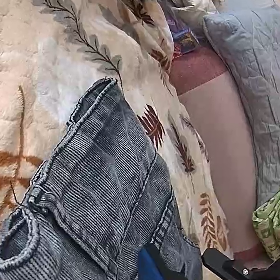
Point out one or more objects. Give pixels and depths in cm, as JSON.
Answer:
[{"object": "grey quilted pillow", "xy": [259, 83], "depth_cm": 68.2}]

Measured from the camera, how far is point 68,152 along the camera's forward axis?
5.30 inches

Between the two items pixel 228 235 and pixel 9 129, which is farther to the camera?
pixel 228 235

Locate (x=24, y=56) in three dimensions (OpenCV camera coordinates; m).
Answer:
(-0.075, -0.061, 0.157)

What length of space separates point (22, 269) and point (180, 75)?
70.2cm

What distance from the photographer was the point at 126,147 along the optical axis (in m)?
0.178

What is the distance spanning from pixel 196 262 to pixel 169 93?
375mm

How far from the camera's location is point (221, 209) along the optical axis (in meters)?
0.794

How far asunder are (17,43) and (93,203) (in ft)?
0.399

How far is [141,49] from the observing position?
419 millimetres

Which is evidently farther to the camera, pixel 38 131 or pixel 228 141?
pixel 228 141

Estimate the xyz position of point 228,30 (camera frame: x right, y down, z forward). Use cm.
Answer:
(26.6, -30.9, 64.7)

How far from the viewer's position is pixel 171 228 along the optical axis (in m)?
0.195

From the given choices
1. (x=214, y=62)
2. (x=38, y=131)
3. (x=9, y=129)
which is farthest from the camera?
(x=214, y=62)

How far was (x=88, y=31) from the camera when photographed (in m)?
0.282

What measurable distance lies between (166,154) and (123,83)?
0.447 feet

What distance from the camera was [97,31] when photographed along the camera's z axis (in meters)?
0.297

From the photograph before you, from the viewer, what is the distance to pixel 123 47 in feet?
1.045
